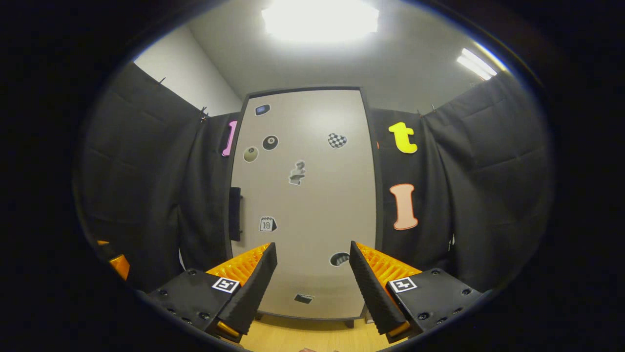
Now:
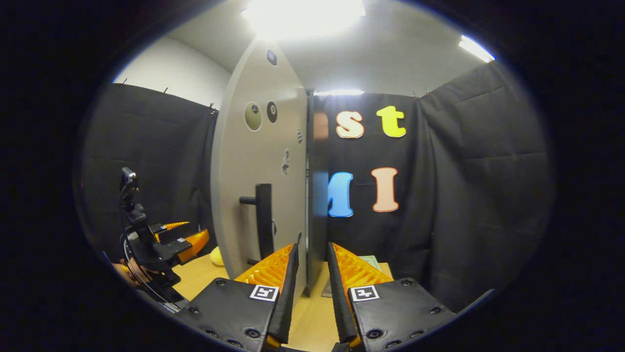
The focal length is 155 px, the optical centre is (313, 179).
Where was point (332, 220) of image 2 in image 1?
hidden
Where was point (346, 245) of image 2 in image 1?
hidden
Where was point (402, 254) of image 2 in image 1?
hidden
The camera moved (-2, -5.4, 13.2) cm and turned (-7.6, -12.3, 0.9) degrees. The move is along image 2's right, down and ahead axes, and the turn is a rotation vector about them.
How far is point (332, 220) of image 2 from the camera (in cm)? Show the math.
In image 1: hidden, so can't triangulate
Depth by eye: about 94.1 cm
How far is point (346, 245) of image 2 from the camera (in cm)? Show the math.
In image 1: hidden, so can't triangulate
Depth by eye: about 91.0 cm
